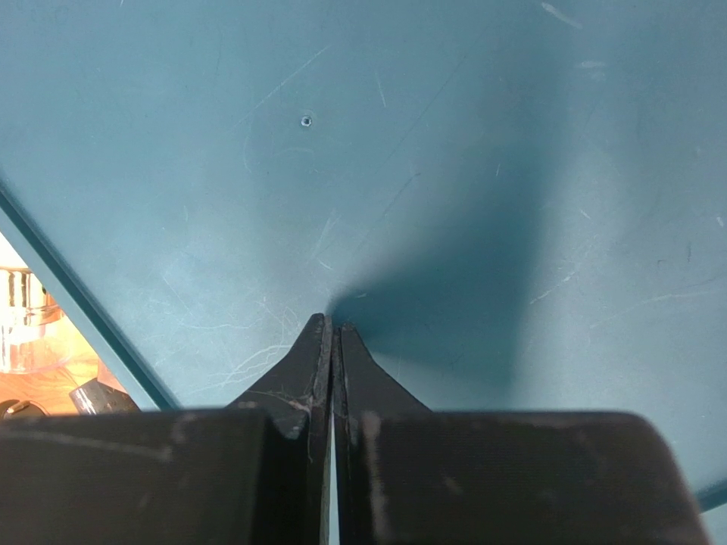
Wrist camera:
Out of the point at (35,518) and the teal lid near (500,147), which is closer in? the point at (35,518)
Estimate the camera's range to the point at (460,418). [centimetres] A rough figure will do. ~3 centimetres
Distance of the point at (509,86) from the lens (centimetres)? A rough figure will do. ~13 centimetres
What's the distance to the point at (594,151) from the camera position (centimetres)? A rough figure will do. ~13 centimetres
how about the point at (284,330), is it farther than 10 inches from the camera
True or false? false
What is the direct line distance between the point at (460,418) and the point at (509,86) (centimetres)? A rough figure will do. ~12 centimetres
